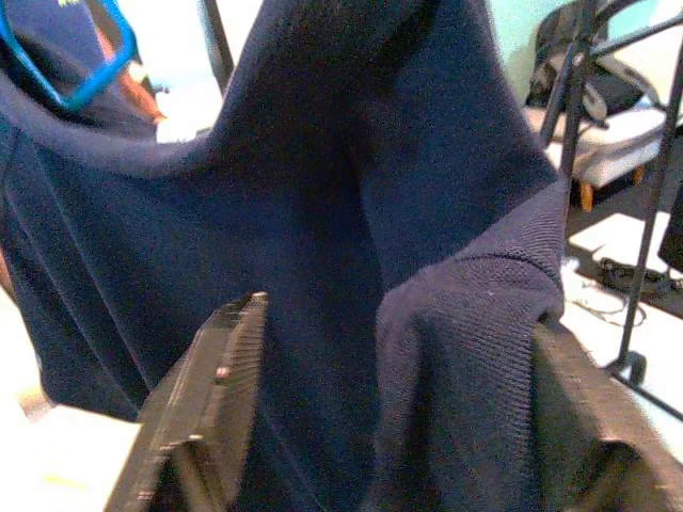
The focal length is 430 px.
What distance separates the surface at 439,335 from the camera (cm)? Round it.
9 centimetres.

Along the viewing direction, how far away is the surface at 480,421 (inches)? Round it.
3 inches.

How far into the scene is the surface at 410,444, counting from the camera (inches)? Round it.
4 inches.

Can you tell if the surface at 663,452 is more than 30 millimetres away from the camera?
Yep.

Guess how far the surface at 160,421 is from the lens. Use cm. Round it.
6 centimetres.

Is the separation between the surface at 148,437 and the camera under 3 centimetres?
Nope.

